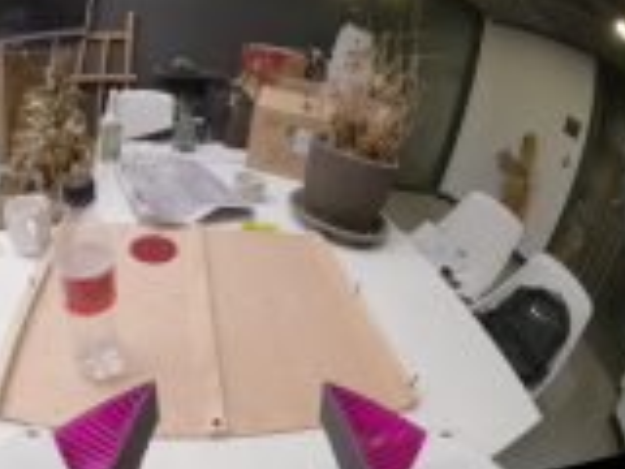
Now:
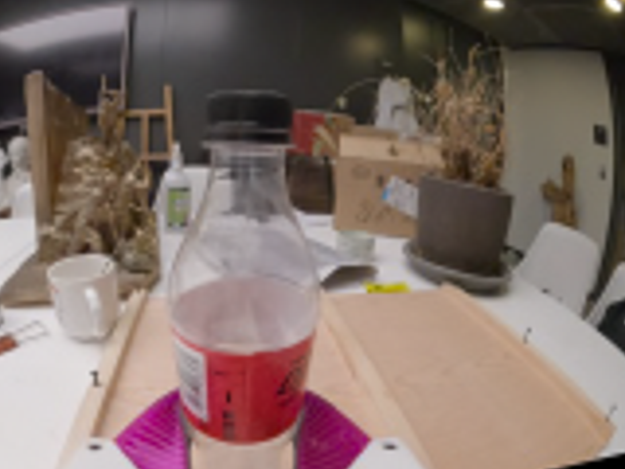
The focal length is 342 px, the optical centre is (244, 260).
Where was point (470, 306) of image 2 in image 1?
[325, 254]
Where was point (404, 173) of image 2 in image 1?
[314, 128]
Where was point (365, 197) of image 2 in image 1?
[274, 143]
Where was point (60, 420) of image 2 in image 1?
[9, 308]
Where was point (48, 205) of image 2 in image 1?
[6, 148]
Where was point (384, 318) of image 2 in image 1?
[242, 252]
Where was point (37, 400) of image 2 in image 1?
out of view
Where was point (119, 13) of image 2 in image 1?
out of view
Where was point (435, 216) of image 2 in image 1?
[314, 174]
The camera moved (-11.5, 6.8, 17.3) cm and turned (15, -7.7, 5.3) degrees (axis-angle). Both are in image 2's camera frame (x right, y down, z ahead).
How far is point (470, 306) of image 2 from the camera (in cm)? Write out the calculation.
Match in image 1: (325, 254)
Lens distortion: too large to triangulate
Estimated depth ≈ 47.0 cm
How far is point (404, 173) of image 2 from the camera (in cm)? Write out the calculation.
Match in image 1: (314, 128)
Lens distortion: too large to triangulate
Estimated depth ≈ 82.4 cm
